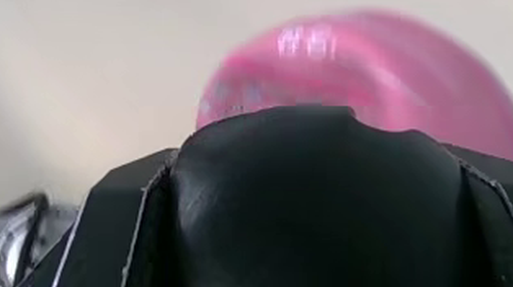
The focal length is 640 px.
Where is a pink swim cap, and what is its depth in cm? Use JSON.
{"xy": [401, 74], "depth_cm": 27.8}
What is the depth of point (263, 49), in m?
0.320
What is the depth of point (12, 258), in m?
0.292
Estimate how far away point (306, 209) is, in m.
0.071
